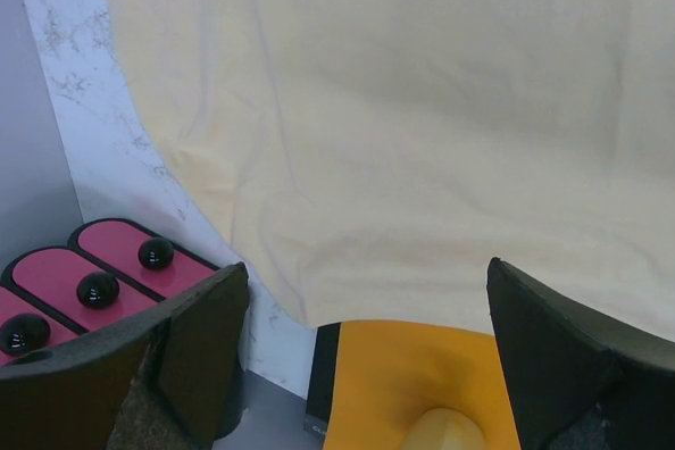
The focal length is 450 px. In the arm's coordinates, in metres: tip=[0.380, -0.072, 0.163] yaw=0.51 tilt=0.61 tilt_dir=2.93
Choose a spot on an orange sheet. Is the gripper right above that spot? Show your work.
Orange sheet: at (409, 384)
Spot straight below the gripper: (484, 141)
Error right in the image ≈ -0.037 m
Error up in the image ≈ -0.222 m
Image right, in the arm's axes = (cos(yaw), sin(yaw)) = (cos(0.51), sin(0.51)) = (0.873, 0.488)
Image up, in the arm's axes = (-sin(yaw), cos(yaw)) = (-0.488, 0.873)
Move = error right × image right + error up × image up = -0.037 × (0.873, 0.488) + (-0.222) × (-0.488, 0.873) = (0.076, -0.212) m
New position = tip + move = (0.380, -0.072) + (0.076, -0.212) = (0.456, -0.284) m
Distance to move = √(0.076² + (-0.212)²) = 0.225 m
Lined up (within 0.02 m)? 0.225 ≥ 0.02, so no
